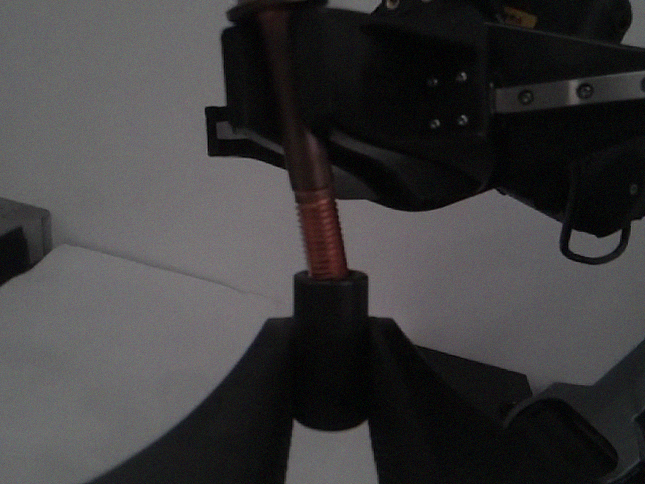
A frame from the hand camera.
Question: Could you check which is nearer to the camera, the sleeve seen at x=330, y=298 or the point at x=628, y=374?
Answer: sleeve seen at x=330, y=298

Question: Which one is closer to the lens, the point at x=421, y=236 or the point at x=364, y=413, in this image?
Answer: point at x=364, y=413

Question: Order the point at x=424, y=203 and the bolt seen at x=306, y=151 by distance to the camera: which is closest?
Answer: bolt seen at x=306, y=151

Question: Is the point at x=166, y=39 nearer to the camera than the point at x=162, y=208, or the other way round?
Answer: point at x=166, y=39

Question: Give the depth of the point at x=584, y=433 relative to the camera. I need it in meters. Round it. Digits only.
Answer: 0.42

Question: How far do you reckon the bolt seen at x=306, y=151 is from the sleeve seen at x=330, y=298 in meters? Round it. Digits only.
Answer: 0.03

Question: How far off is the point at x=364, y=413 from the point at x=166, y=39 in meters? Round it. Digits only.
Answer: 0.65

